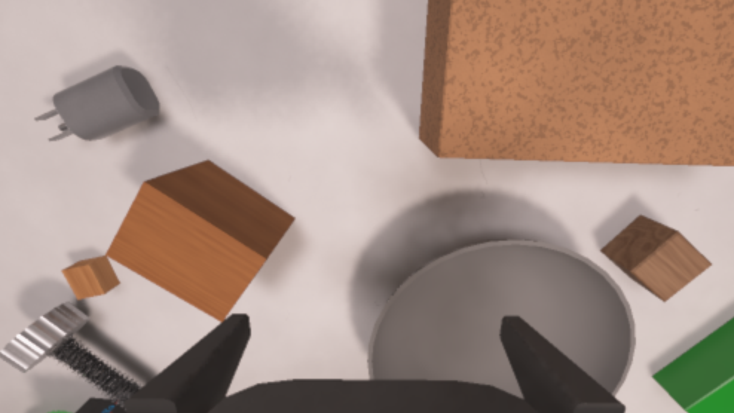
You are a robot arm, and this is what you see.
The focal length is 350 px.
Shift needed to aim at the bolt, excluding any forward motion? Tell me briefly.
Jog 22.4 cm to the left and 10.0 cm down.
From this vantage point, how far off is the cube at [655, 257]? Tell me briefly.
21.7 cm.
would 20 cm of forward travel leave the gripper short of the block at [91, 277]
Write 1 for yes and 0 for no.
0
How far does the TCP still need to travel forward to reach the level of the bolt? Tell me briefly.
Something like 11.0 cm.
side-to-side offset of the bowl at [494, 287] from fingertips
Tell me briefly.
Looks like 8.7 cm to the right.
Depth reading at point [94, 223]? Tell me briefly.
I'd say 25.1 cm.
By how much should the gripper move forward to bring its tips level with the charger? Tell me briefly.
I'd say 11.1 cm.
